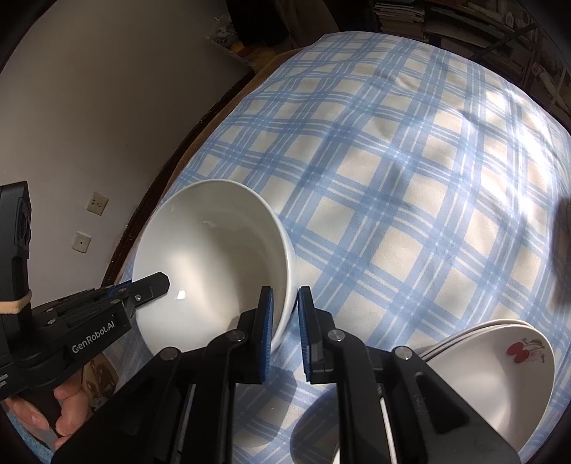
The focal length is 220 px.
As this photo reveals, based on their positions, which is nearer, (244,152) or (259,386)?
(259,386)

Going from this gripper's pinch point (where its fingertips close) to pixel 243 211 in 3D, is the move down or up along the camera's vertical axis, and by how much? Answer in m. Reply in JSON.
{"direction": "up", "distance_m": 0.054}

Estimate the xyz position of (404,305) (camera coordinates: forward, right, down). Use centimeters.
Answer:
(12.8, 8.0, 4.6)

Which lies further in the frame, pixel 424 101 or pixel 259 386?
pixel 424 101

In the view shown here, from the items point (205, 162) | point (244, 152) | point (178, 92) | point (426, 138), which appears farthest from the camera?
point (178, 92)

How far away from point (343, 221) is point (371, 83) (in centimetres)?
17.3

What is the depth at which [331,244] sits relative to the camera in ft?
0.516

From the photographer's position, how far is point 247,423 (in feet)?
0.439

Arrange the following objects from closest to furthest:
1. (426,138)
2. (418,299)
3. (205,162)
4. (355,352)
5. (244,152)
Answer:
1. (355,352)
2. (418,299)
3. (426,138)
4. (244,152)
5. (205,162)

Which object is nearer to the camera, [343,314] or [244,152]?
[343,314]

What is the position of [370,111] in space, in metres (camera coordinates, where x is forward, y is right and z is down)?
(0.177, 0.083, -0.121)

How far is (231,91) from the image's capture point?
0.899 metres

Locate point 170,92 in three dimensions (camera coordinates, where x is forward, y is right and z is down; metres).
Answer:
(0.695, -0.484, -0.610)

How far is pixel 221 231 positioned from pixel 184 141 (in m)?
0.945

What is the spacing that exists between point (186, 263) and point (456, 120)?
11.50 inches

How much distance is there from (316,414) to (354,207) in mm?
161

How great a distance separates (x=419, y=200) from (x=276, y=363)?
0.521 feet

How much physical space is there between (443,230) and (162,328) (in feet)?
0.729

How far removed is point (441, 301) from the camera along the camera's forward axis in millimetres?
119

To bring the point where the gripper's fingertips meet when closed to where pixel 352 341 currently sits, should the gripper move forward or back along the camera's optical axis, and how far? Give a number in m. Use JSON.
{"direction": "back", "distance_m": 0.058}

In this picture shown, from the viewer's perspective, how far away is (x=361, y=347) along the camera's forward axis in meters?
0.068

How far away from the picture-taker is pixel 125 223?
0.852m

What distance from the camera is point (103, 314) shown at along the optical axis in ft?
0.275

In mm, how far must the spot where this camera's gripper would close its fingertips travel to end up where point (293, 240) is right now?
54

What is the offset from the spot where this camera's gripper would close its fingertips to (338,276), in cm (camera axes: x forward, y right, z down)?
(2.0, 3.6, -0.9)

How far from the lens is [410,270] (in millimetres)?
130

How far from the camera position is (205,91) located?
812mm
